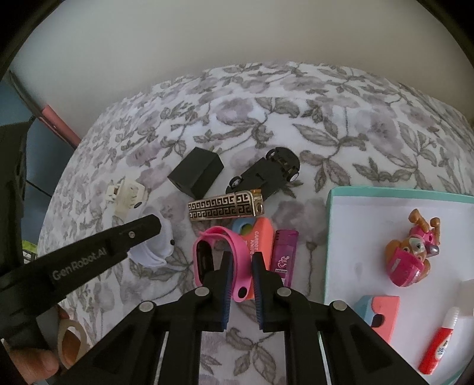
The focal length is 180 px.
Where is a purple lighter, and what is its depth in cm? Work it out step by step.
Pixel: (284, 255)
Edge pixels: (271, 255), (295, 259)
Size in the image = √((295 − 271)² + (259 − 255)²) = 24 px
Physical size ≈ 2.0 cm
Depth = focal length × physical size ÷ size in the image = 180 × 2.0 ÷ 24 = 15.0 cm
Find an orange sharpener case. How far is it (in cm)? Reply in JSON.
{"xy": [259, 237], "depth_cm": 14.4}
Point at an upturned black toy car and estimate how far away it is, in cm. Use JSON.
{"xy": [267, 173], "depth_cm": 16.1}
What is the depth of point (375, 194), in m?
0.125
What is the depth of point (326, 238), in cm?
14.7
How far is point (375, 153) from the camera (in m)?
0.161
